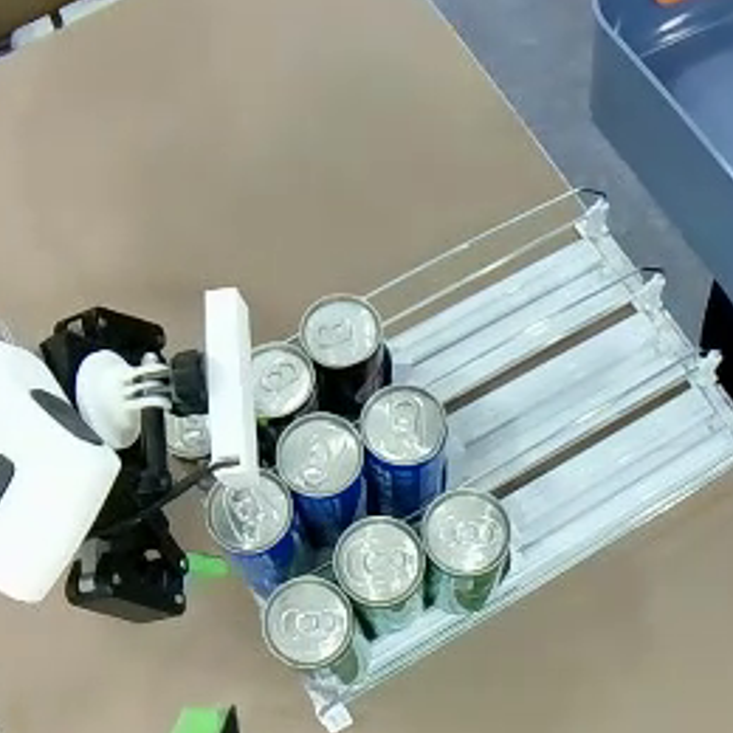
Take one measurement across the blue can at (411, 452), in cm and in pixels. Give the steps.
Actual size ~ 4.4 cm
Endpoints: (367, 452), (444, 452)
Size in the image = 444 - 367 = 77 px
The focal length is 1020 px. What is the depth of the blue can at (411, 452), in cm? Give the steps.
Depth = focal length * actual size / size in the image = 1020 * 4.4 / 77 = 58.3 cm
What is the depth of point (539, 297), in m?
0.78
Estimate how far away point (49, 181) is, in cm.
79.6
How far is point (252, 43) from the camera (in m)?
0.85
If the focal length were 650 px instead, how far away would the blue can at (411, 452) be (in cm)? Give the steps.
Depth = focal length * actual size / size in the image = 650 * 4.4 / 77 = 37.1 cm
